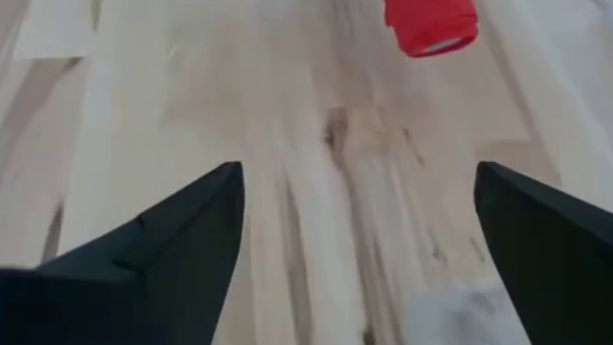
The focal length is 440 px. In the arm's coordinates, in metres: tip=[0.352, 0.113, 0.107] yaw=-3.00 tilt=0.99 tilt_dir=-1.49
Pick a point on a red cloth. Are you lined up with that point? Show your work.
Red cloth: pixel (430, 14)
Going straight down, the gripper lands at: (324, 295)
Gap right in the picture ≈ 0.048 m
Gap up in the picture ≈ 0.118 m
Picture right, in the arm's axes = (cos(yaw), sin(yaw)) = (cos(-3.00), sin(-3.00)) = (-0.990, -0.141)
Picture up, in the arm's axes = (-sin(yaw), cos(yaw)) = (0.141, -0.990)
Move = gap right × picture right + gap up × picture up = 0.048 × (-0.990, -0.141) + 0.118 × (0.141, -0.990) = (-0.031, -0.124) m
Goal = tip + move = (0.352, 0.113) + (-0.031, -0.124) = (0.321, -0.011) m
Length of the move = √((-0.031)² + (-0.124)²) = 0.128 m
Lined up (within 0.02 m)? 0.128 ≥ 0.02, so no
